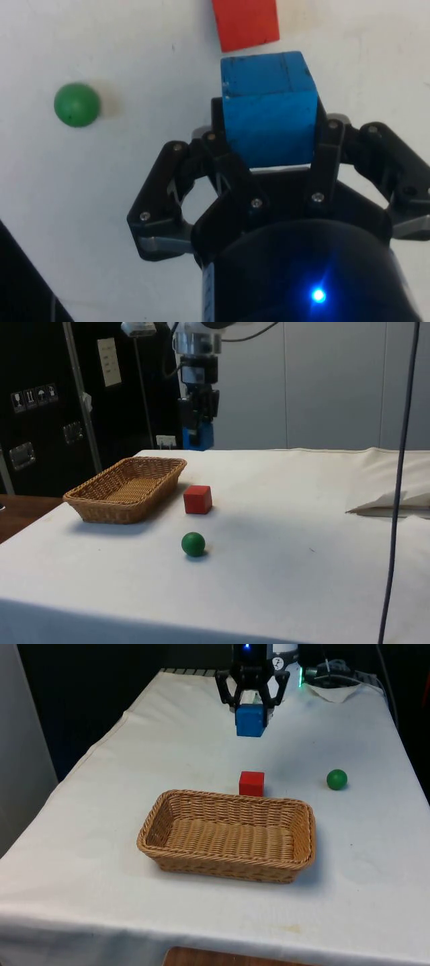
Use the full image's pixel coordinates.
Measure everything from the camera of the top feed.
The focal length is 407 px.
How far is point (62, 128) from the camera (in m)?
0.46
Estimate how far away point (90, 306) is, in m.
0.66
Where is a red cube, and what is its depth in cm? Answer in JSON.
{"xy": [246, 22], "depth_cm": 33.2}
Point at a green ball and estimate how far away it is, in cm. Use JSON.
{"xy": [77, 104], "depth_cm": 39.3}
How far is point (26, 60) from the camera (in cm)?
41.0
